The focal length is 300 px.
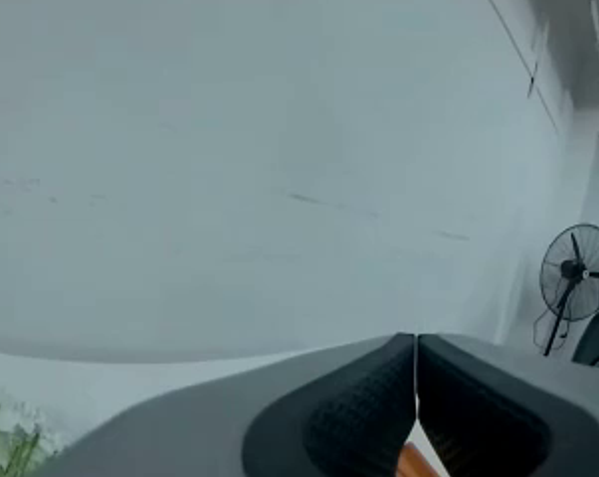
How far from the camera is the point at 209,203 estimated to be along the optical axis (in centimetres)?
65.3

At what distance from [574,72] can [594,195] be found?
125.3cm

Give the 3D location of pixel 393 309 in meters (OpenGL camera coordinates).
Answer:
(0.330, -0.270, -1.078)

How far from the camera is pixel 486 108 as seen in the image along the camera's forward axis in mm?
1070

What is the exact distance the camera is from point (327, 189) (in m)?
0.79

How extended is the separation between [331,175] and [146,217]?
43.6 centimetres

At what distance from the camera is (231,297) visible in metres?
0.74

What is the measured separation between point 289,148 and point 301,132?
0.159 feet

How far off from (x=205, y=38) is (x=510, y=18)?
1462 mm

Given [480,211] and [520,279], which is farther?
[520,279]

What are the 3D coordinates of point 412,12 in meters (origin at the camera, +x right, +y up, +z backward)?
(0.302, 0.703, -0.727)

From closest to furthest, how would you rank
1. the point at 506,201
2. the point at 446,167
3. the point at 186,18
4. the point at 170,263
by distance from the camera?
the point at 186,18
the point at 170,263
the point at 446,167
the point at 506,201

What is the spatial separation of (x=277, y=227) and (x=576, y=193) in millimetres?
2716

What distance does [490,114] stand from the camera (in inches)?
43.27

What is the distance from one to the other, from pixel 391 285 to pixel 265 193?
0.58 meters

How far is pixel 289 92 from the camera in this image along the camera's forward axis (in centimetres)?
65.5

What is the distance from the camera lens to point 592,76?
1.69 meters

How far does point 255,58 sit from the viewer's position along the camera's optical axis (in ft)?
1.95

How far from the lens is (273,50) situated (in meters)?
0.60

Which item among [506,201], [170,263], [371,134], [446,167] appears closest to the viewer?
[170,263]

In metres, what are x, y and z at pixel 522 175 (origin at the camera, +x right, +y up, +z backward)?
(1.344, 0.365, -1.464)

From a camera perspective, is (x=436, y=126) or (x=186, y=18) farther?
(x=436, y=126)

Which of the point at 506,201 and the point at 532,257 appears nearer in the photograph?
the point at 506,201
